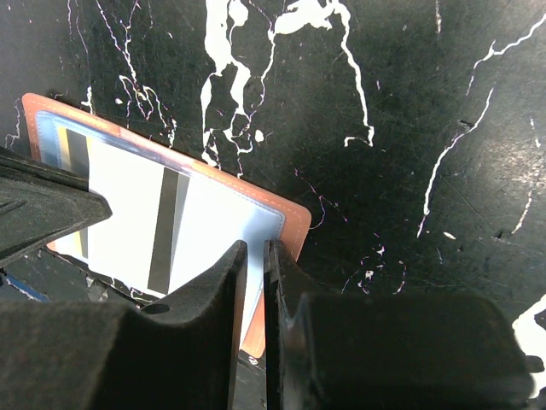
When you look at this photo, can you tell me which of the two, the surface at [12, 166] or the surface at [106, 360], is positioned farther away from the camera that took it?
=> The surface at [12, 166].
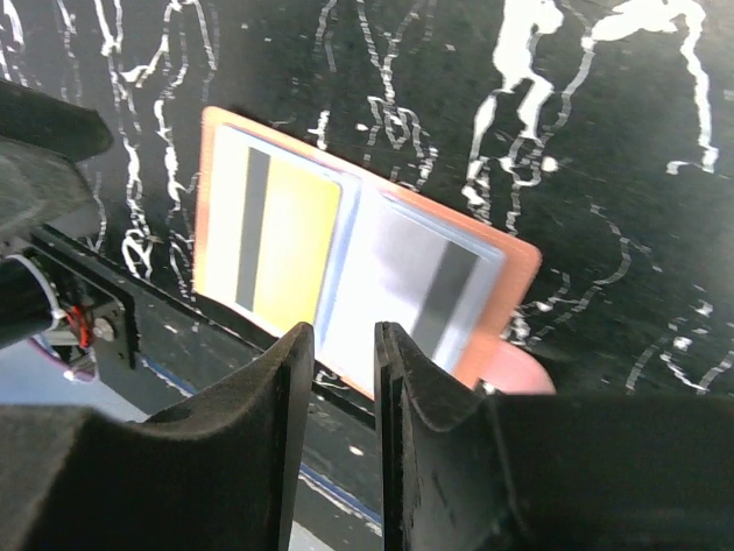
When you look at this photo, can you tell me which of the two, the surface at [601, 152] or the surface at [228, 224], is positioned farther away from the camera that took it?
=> The surface at [228, 224].
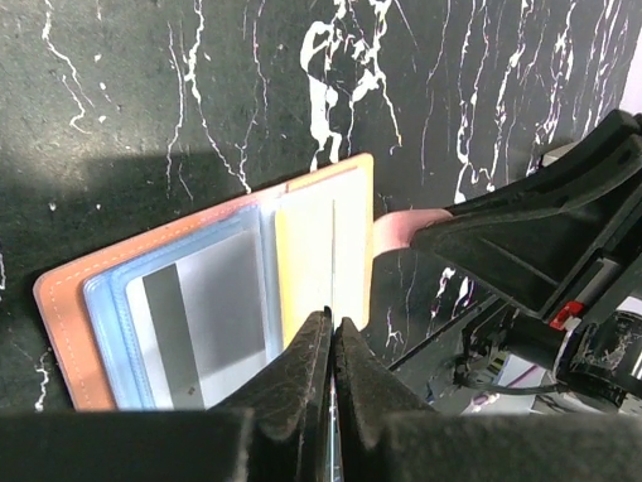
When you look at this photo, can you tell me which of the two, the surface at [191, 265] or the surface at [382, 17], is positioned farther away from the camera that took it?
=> The surface at [382, 17].
